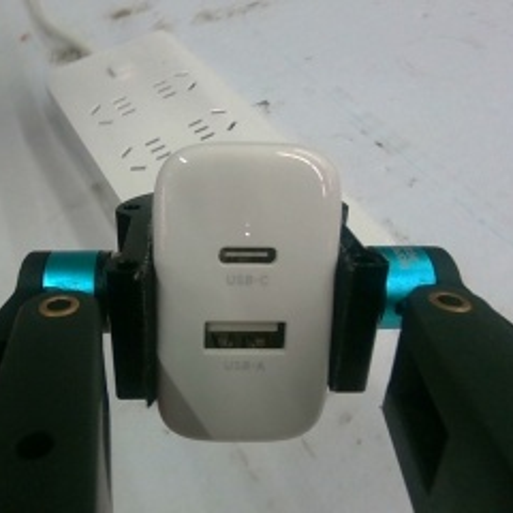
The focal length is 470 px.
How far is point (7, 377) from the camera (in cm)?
5.9
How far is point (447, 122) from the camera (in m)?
0.269
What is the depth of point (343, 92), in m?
0.293
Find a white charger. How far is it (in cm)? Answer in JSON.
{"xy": [246, 289], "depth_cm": 8.8}
